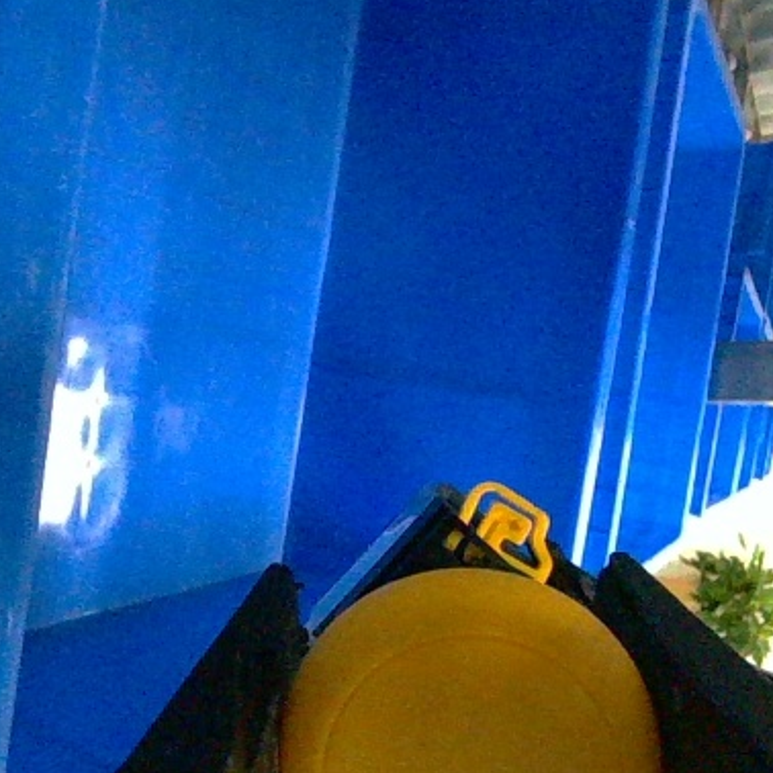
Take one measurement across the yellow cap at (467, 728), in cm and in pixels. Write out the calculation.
Actual span ≈ 3.5 cm
Edge pixels: (283, 728), (655, 728)
Apparent span = 655 − 283 = 372 px
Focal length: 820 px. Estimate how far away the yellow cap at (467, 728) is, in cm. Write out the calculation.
Depth = focal length × actual span / apparent span = 820 × 3.5 / 372 = 7.7 cm
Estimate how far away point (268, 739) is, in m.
0.07
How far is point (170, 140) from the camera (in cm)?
37.7
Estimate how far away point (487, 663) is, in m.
0.08
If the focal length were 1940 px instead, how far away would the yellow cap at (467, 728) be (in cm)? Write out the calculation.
Depth = focal length × actual span / apparent span = 1940 × 3.5 / 372 = 18.3 cm
